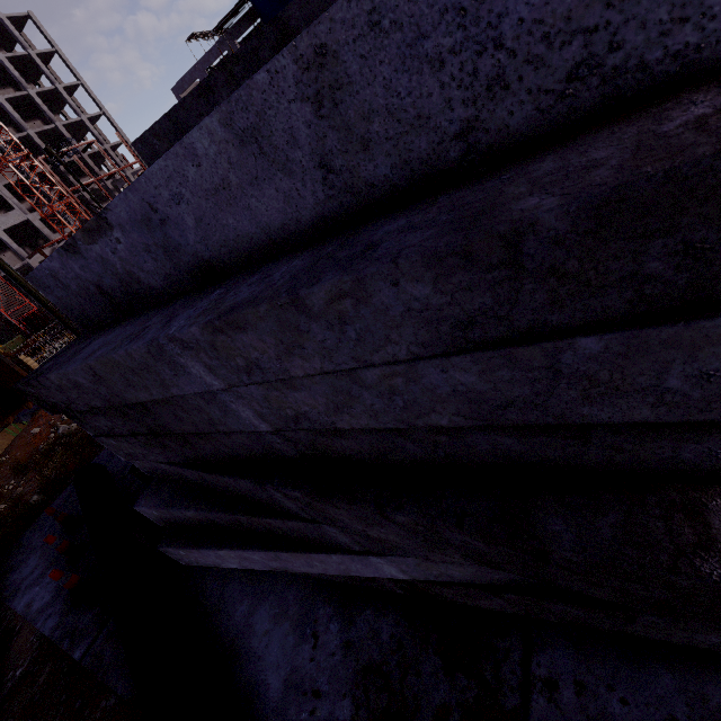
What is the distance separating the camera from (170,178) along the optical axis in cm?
147

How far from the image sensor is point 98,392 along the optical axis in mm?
1994

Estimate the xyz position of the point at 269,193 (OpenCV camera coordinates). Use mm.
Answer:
(-337, -622, 1340)

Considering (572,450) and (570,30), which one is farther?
(572,450)

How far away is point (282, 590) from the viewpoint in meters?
3.07

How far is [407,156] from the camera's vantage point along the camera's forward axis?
1074 millimetres

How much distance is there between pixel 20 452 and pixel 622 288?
14009mm

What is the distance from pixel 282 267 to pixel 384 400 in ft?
1.98

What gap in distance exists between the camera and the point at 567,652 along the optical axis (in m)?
1.97

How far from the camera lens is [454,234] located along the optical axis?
775 millimetres

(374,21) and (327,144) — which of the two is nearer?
(374,21)

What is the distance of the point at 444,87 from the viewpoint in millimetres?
929

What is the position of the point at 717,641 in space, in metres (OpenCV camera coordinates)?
(1.46, 1.15, 1.48)

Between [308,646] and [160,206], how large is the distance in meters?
3.00

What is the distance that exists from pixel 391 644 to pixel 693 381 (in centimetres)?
251

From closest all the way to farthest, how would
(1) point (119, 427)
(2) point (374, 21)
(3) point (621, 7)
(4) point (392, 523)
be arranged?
(3) point (621, 7), (2) point (374, 21), (4) point (392, 523), (1) point (119, 427)

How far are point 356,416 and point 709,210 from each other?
103cm

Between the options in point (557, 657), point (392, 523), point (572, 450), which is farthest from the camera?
point (557, 657)

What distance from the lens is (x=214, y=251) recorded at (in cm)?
167

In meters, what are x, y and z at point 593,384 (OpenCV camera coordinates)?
(0.56, 0.06, 0.86)

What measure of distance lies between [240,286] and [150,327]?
1.91 feet

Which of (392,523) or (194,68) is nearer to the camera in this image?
(392,523)

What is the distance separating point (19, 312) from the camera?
40500 millimetres
